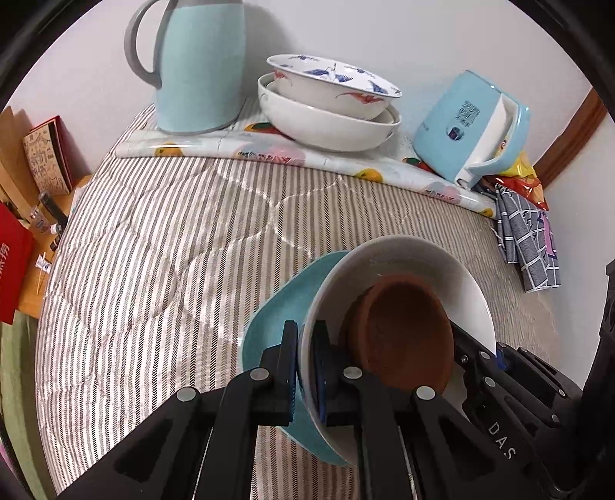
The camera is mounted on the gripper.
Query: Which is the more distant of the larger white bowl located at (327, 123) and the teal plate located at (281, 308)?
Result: the larger white bowl
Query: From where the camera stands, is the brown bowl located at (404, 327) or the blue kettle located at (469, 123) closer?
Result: the brown bowl
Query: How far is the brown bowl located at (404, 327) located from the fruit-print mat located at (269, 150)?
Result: 226 mm
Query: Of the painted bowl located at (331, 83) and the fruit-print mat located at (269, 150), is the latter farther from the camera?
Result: yes
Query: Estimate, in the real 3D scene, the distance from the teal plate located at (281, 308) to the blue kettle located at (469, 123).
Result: 369 mm
